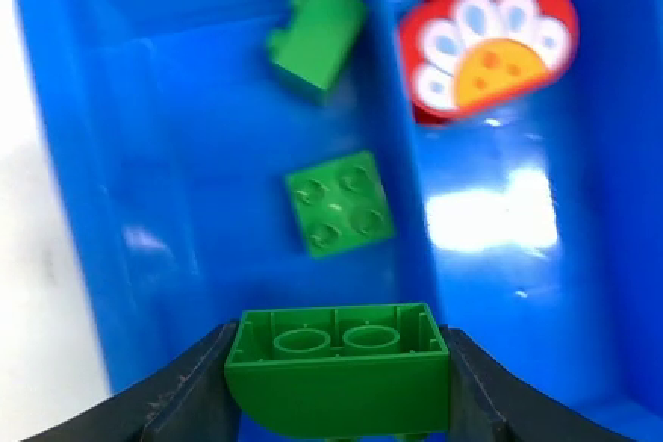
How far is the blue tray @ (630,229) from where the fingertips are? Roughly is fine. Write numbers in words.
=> Five inches.
